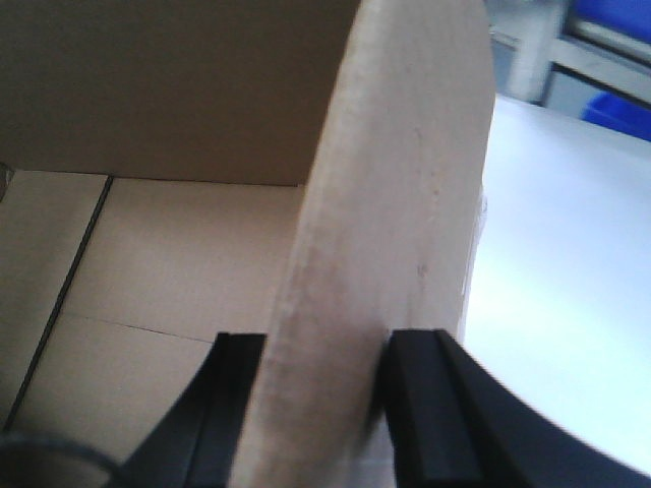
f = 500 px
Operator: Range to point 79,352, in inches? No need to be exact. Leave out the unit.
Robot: 15
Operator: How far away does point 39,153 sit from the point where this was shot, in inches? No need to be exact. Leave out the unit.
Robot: 15
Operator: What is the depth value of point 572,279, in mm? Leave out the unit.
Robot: 544
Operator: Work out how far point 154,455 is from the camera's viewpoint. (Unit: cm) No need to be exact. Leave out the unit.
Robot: 7
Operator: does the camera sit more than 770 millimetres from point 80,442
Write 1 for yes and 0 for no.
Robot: 0
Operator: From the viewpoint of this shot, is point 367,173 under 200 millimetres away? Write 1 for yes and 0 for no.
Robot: 1
